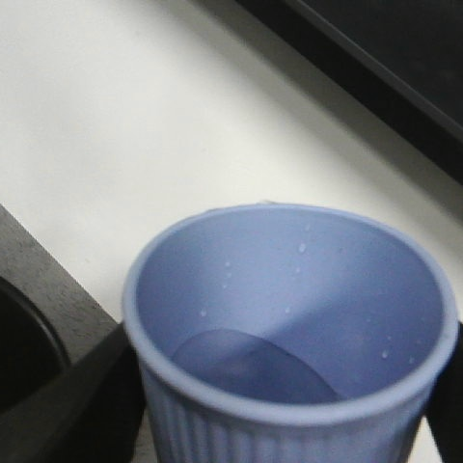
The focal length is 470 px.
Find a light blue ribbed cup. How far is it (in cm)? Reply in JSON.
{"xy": [329, 285], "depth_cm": 15.3}
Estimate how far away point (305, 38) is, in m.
0.272
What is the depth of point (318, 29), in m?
0.267
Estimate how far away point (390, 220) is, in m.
0.345
